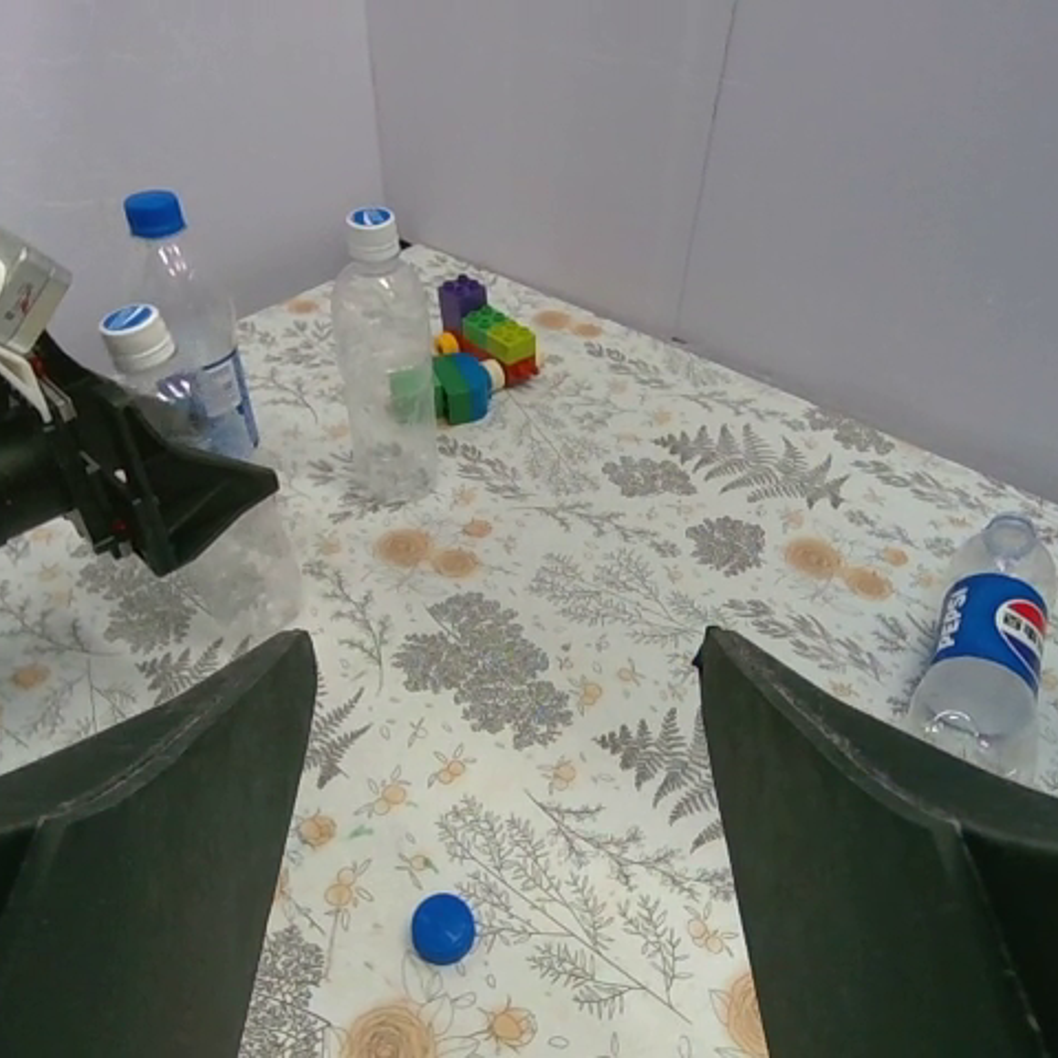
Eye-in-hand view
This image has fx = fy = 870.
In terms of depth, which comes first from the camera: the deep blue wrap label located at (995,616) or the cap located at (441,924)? cap
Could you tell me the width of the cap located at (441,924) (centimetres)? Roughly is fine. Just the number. 3
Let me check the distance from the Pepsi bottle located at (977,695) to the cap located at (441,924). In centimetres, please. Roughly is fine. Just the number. 30
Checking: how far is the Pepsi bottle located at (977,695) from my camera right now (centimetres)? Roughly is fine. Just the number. 45
